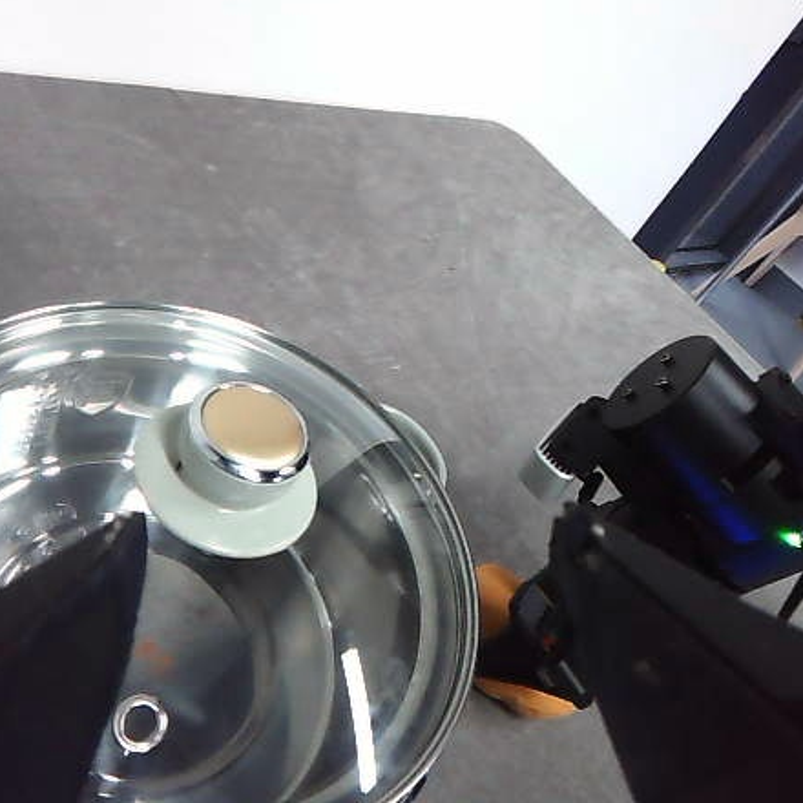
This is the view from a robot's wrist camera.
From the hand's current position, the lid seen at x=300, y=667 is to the left.
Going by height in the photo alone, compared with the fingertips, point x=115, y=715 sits lower.
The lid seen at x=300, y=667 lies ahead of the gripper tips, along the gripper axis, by 0.20 m.
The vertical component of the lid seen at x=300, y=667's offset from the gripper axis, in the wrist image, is 0.20 m down.
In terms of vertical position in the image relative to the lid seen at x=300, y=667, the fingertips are further up.
